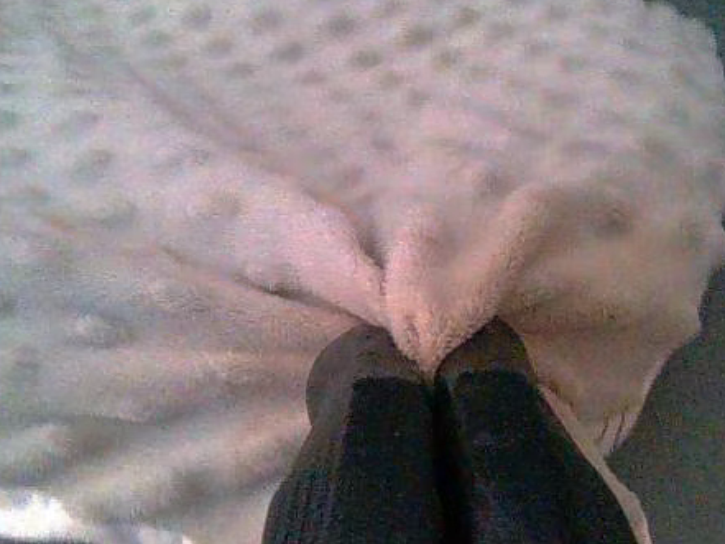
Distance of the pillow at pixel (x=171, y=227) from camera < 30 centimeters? Yes
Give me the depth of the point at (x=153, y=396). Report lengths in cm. Approximately 10.8 centimeters.
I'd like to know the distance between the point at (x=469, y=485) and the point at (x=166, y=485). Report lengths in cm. roughly 6.3 centimeters
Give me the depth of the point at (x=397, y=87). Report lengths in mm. About 183 millimeters from the camera.
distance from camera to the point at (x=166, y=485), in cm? Around 10.8 centimeters.
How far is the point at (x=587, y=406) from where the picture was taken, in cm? Roughly 11.4 centimeters from the viewpoint.
